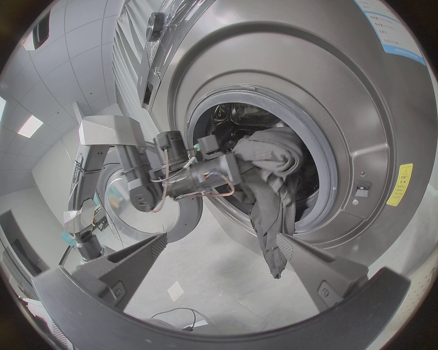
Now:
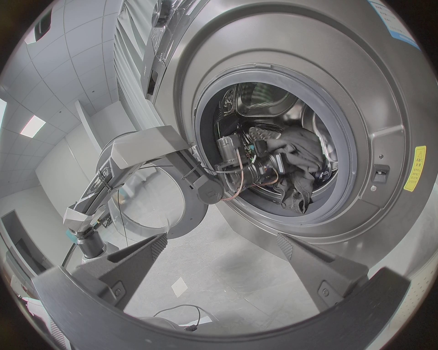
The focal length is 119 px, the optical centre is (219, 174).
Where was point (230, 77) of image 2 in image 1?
[219, 96]
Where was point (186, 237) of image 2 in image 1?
[182, 241]
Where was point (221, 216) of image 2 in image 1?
[215, 221]
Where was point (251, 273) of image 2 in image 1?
[244, 277]
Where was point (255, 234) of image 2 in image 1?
[249, 239]
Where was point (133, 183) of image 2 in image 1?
[129, 187]
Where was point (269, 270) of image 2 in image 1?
[262, 274]
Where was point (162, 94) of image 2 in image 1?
[157, 106]
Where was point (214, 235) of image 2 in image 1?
[209, 240]
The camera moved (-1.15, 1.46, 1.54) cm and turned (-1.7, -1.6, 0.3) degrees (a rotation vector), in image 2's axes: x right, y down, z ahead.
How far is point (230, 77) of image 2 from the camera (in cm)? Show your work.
In image 1: (219, 96)
Lens distortion: too large to triangulate
Estimated depth ~ 12.6 cm
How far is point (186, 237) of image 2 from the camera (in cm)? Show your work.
In image 1: (182, 241)
Lens distortion: too large to triangulate
Estimated depth ~ 76.6 cm
